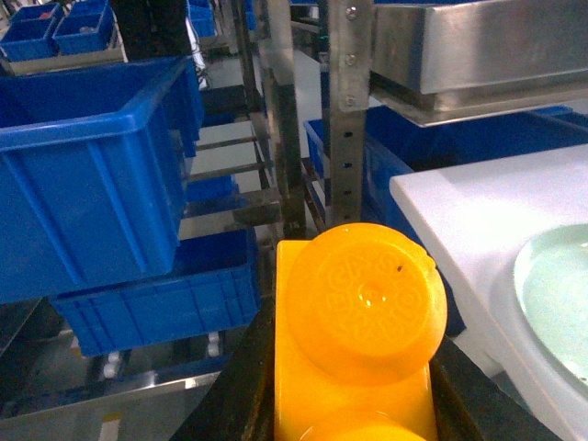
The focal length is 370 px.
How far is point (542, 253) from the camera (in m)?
0.308
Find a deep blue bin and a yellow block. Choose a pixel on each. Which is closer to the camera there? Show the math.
Deep blue bin: pixel (96, 140), depth ≈ 29.0 cm
Yellow block: pixel (362, 307), depth ≈ 6.5 cm
Compare the depths: 6.5 < 29.0
Closer to the camera: yellow block
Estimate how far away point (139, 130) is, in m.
0.309
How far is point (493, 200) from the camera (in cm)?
38.9
